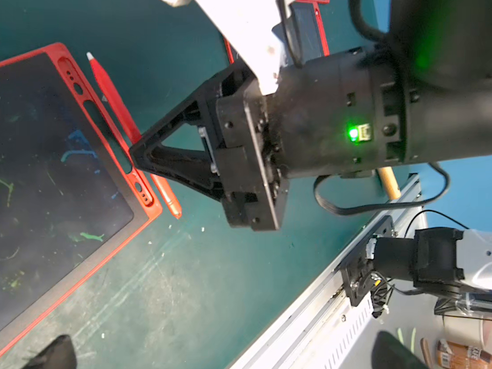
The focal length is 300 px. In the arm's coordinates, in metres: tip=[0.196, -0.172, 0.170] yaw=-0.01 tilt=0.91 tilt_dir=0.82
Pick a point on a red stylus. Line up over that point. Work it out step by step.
Red stylus: pixel (100, 74)
Spot straight below the gripper: (80, 268)
Gap right in the image ≈ 0.003 m
Gap up in the image ≈ 0.133 m
Image right, in the arm's axes = (cos(yaw), sin(yaw)) = (cos(-0.01), sin(-0.01)) = (1.000, -0.010)
Image up, in the arm's axes = (-sin(yaw), cos(yaw)) = (0.010, 1.000)
Move = gap right × image right + gap up × image up = 0.003 × (1.000, -0.010) + 0.133 × (0.010, 1.000) = (0.004, 0.133) m
New position = tip + move = (0.196, -0.172) + (0.004, 0.133) = (0.200, -0.039) m
Length of the move = √(0.004² + 0.133²) = 0.133 m
Lined up already (within 0.02 m)? 0.133 ≥ 0.02, so no
